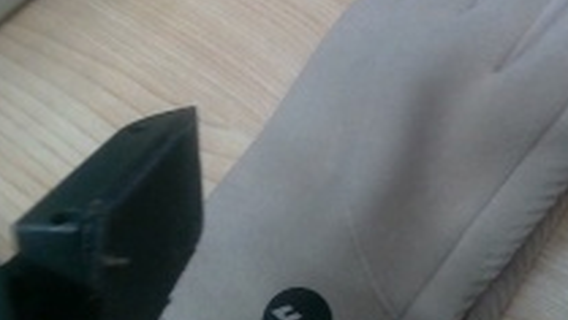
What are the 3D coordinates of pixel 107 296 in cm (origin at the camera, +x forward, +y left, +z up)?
(7.3, 2.0, -1.6)

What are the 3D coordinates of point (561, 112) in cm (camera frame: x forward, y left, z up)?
(14.2, -7.1, 1.2)

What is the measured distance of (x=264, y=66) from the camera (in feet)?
0.71

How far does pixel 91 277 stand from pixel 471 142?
10.6 cm

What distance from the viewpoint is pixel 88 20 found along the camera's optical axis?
256 millimetres

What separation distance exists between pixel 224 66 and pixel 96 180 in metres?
0.15

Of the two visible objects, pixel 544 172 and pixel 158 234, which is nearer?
pixel 158 234

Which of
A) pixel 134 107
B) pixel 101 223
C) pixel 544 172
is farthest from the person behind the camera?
pixel 134 107

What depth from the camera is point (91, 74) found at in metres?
0.24

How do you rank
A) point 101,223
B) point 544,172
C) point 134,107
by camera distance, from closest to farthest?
point 101,223
point 544,172
point 134,107

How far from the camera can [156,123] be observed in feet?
0.32

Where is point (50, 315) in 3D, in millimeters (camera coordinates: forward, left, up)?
(73, 26, -18)

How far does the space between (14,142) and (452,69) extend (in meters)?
0.16

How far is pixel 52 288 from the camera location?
7.2 centimetres

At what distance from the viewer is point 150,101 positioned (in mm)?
223

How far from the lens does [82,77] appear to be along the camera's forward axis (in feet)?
0.78

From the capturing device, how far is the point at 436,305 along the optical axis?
0.14 meters

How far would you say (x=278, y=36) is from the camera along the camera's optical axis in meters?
0.22

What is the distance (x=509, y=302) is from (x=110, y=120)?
150 millimetres

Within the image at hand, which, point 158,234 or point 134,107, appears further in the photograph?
point 134,107

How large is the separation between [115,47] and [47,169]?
5.6cm
